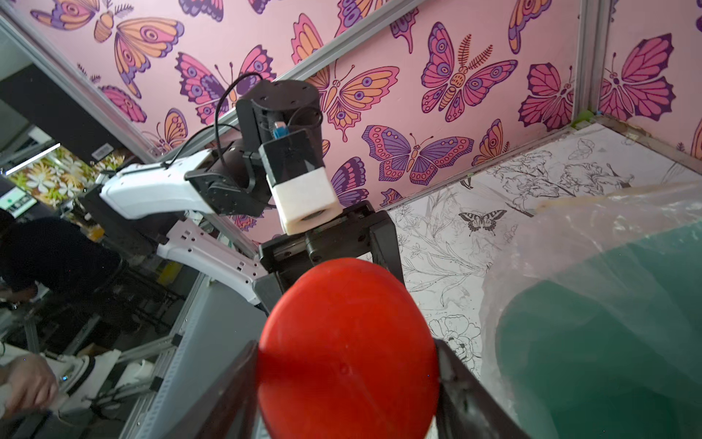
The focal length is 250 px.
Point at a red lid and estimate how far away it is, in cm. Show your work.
Pixel: (347, 368)
Opposite edges: (259, 348), (435, 348)
Size in the image = 435 − 259 = 176 px
True size ≈ 6.0 cm
Distance = focal length × true size / size in the image = 250 × 6.0 / 176 = 8.5 cm
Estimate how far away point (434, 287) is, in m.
0.488
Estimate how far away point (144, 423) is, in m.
0.623
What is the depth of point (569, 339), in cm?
18.2
